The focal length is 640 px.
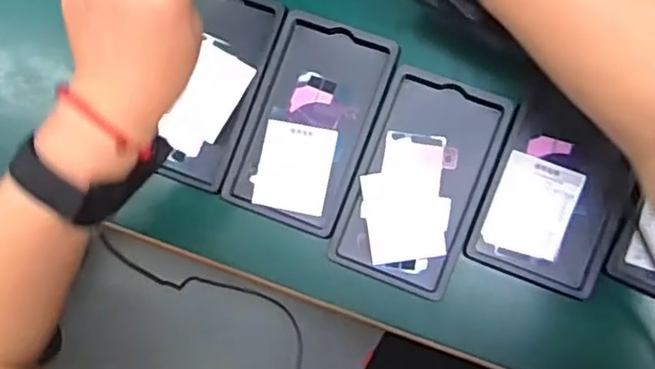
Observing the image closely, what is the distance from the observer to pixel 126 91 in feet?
1.14

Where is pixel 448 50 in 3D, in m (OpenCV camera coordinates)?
(0.094, -0.104, 0.506)

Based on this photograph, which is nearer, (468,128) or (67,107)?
(67,107)

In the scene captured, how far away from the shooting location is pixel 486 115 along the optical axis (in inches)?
19.19

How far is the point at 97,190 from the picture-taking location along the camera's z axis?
0.36m

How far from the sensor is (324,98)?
1.661 feet

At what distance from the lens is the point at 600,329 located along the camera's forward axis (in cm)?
50.5

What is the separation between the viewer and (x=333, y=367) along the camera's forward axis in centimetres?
103.9

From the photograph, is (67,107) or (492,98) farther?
(492,98)

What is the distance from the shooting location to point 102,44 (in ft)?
1.12

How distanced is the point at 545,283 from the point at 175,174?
11.58 inches

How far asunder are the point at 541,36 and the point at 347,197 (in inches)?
7.37

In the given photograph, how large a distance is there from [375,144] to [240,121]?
10.8cm

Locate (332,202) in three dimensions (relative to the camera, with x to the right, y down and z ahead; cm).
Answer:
(0.3, 1.4, 49.1)

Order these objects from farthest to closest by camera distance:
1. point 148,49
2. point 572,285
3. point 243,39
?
point 243,39 → point 572,285 → point 148,49

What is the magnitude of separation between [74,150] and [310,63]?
0.22 metres

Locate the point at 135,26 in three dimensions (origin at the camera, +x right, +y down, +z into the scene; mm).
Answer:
(-103, -84, 337)

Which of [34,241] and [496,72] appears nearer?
[34,241]

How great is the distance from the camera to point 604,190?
0.47 meters

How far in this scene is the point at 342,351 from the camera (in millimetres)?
1017

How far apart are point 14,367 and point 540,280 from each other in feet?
1.19

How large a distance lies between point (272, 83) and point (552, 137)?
21.7 centimetres

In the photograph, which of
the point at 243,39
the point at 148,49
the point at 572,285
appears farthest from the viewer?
the point at 243,39
